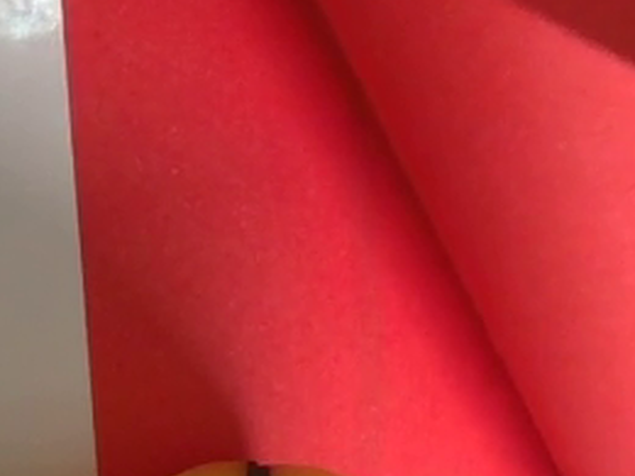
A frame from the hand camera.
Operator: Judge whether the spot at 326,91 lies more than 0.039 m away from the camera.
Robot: yes
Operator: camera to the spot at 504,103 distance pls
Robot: ~0.082 m
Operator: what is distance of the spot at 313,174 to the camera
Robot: ~0.094 m
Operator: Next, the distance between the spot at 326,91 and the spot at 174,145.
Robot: ~0.018 m
